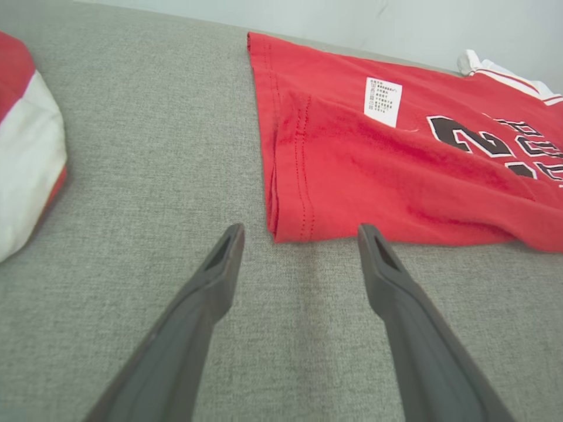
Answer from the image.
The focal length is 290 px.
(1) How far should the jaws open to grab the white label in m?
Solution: 0.023m.
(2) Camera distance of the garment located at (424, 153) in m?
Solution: 0.185m.
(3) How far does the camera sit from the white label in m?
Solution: 0.184m.
